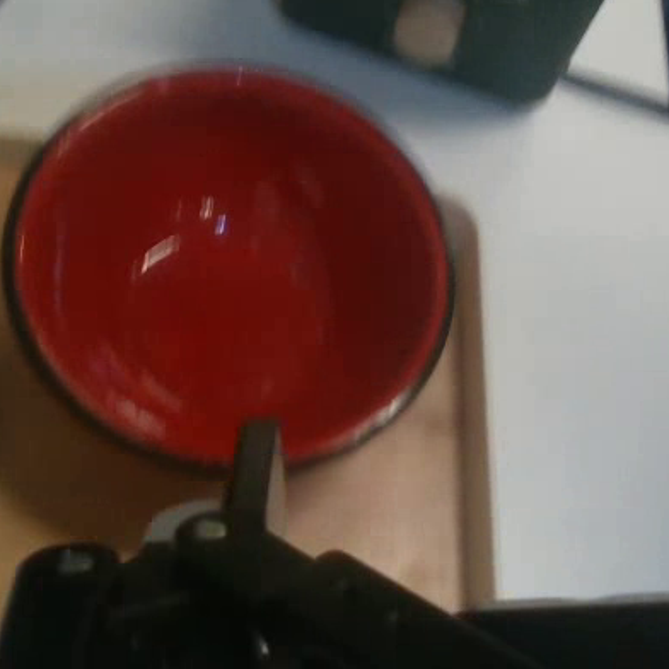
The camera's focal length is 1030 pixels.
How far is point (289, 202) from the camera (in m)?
0.41
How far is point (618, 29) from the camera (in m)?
0.53
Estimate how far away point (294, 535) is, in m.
0.37
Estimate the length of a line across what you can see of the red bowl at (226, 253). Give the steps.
True size: about 15.2 cm
Edges: (7, 272), (449, 261)
Apparent size = sqrt((449 - 7)^2 + (272 - 261)^2) = 442 px
